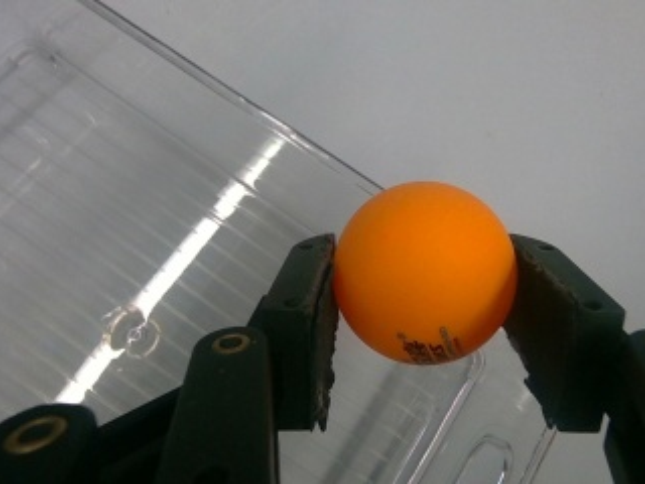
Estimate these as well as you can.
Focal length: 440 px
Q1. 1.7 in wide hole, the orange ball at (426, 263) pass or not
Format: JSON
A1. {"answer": true}

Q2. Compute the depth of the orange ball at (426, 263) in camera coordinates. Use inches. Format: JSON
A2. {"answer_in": 2.8}

